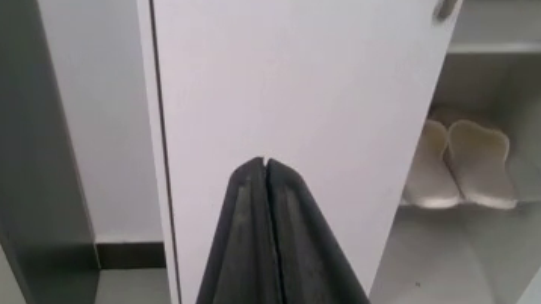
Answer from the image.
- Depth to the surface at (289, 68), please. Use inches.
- 17 inches
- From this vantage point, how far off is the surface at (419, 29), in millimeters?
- 430 millimeters
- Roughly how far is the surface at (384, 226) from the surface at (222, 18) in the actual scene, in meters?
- 0.30 meters
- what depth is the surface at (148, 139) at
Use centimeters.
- 79 centimeters
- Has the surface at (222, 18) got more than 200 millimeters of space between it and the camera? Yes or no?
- yes
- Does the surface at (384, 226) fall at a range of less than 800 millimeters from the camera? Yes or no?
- yes
